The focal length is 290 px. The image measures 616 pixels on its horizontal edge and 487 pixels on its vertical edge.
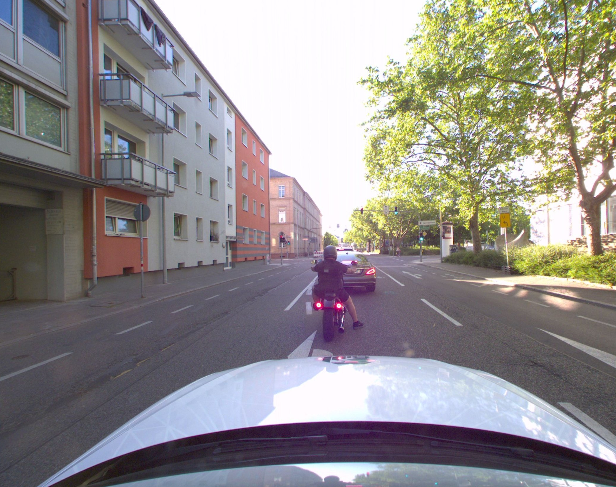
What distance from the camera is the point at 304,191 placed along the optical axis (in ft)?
197

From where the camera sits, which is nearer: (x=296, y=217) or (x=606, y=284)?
(x=606, y=284)

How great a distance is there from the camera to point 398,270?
737 inches

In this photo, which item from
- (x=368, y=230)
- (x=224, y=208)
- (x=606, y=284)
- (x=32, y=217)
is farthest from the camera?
(x=368, y=230)

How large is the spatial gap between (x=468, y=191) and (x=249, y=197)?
17.9 m

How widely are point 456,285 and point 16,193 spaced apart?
14.6 meters

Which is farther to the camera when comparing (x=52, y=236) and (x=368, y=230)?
(x=368, y=230)

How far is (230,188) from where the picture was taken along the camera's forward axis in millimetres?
22289

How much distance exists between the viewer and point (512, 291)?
9212 mm

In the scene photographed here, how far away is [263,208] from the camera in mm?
30773

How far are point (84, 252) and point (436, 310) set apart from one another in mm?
11210

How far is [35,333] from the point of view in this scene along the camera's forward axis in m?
6.50

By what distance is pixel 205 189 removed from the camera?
18.5 m

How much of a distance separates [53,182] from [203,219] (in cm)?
883

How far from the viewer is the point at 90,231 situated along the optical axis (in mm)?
10516

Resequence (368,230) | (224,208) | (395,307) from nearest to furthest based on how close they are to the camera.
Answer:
(395,307)
(224,208)
(368,230)

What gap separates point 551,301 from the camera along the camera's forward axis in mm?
7286

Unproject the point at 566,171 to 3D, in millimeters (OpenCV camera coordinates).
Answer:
(12480, -3461, 12439)

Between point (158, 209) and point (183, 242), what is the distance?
93.9 inches

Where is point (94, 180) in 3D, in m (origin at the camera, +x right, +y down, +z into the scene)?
(-6.51, -1.93, 9.80)

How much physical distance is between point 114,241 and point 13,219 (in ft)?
8.54

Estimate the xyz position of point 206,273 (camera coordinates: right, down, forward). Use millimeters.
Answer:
(-6132, 1833, 18613)

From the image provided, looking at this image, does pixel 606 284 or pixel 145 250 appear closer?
pixel 606 284
